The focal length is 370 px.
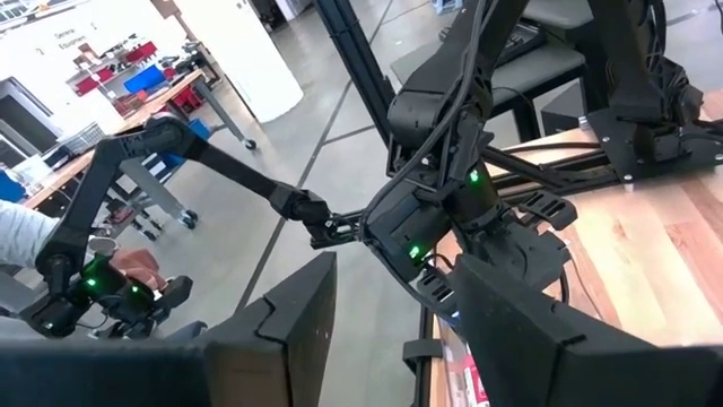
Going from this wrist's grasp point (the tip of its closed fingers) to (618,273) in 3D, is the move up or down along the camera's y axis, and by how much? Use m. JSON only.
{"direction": "down", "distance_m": 0.071}

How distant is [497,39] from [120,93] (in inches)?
157.61

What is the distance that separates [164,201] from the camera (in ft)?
10.243

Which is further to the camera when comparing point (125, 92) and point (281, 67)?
point (281, 67)

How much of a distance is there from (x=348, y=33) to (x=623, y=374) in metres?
0.519

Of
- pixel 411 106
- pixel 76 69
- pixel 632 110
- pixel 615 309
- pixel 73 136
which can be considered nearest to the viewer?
pixel 411 106

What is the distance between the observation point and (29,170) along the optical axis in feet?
8.502

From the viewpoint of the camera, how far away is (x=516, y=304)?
0.072 meters

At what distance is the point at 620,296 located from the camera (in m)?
0.453

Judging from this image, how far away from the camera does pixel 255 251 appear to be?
2.559 meters

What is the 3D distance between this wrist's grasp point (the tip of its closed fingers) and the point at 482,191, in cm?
24.6

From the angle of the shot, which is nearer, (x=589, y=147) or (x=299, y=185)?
(x=589, y=147)

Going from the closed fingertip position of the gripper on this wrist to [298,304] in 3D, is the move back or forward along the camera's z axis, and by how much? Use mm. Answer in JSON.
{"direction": "back", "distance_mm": 38}

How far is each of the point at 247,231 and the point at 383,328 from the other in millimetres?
1584

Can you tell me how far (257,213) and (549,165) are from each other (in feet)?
8.542

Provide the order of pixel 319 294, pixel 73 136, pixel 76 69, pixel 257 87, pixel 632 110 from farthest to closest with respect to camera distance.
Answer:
pixel 76 69 → pixel 257 87 → pixel 73 136 → pixel 632 110 → pixel 319 294

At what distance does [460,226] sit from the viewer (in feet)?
1.162

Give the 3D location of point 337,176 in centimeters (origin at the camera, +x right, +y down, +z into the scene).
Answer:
(-18.2, -21.0, 277.5)

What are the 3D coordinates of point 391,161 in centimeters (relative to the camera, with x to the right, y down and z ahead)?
(2.9, -4.2, 35.1)

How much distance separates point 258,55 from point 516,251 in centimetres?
431.1

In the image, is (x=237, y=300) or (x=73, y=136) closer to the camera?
(x=237, y=300)

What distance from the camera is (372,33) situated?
5.160 m

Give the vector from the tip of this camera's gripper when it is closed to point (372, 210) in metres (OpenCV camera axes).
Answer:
(-0.001, -0.013, 0.216)

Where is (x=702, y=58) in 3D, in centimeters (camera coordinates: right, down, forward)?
(176.9, -76.0, 189.5)

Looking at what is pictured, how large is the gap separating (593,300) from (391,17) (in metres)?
5.604

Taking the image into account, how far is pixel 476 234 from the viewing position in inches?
13.76

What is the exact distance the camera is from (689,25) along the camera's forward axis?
84.64 inches
